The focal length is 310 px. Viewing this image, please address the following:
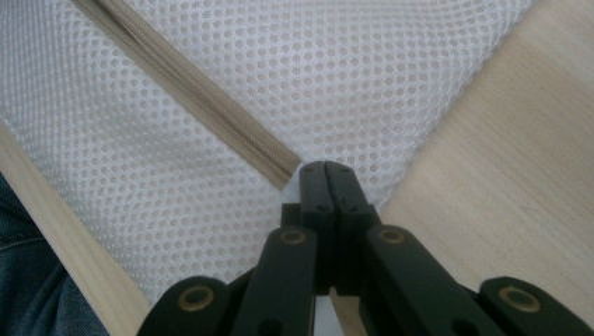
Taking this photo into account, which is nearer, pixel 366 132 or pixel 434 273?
pixel 434 273

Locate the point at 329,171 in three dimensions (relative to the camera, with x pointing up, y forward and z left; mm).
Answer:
(-1, 88, -10)

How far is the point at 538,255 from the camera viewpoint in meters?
0.101

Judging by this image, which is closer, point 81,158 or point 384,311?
point 384,311

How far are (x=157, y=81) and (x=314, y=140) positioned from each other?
71 millimetres

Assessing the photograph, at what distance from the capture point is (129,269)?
114mm

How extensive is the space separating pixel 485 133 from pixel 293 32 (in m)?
0.081

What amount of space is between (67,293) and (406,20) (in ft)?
0.780

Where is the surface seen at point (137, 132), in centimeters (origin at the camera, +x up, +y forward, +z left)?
(1.4, 11.9, 6.2)

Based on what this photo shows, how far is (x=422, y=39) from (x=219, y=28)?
7.9cm

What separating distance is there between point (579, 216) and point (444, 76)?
6.5 centimetres

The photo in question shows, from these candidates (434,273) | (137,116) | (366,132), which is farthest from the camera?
(137,116)

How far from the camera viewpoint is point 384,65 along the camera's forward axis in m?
0.110

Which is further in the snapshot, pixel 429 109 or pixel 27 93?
pixel 27 93

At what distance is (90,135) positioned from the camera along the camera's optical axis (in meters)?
0.123

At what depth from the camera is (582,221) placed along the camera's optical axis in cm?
10.1

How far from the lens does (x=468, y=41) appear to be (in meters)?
0.112

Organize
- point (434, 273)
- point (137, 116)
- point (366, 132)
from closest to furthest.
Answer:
point (434, 273) < point (366, 132) < point (137, 116)

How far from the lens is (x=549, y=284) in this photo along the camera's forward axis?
10.0 centimetres

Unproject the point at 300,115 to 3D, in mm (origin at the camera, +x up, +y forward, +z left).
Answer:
(17, 98, -1)

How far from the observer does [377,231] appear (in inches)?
2.60

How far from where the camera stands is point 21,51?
134 millimetres
